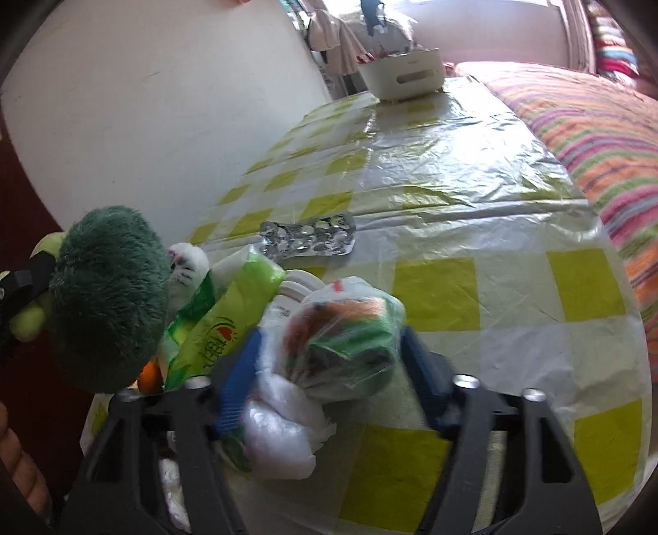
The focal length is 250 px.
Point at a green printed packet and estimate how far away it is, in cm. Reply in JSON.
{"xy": [222, 322], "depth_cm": 14.8}
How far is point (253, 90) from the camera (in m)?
0.759
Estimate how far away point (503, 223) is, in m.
0.158
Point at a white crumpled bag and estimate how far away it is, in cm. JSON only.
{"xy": [280, 431], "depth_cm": 8.0}
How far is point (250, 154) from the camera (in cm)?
78.1
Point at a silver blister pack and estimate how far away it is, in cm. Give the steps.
Location: (307, 240)
Opposite edges: (304, 220), (308, 256)
Apparent size = √((308 − 304)² + (256 − 220)²) = 36 px
Real size ≈ 3.4 cm
Distance from the camera = focal length × real size ÷ apparent size = 250 × 3.4 ÷ 36 = 23.6 cm
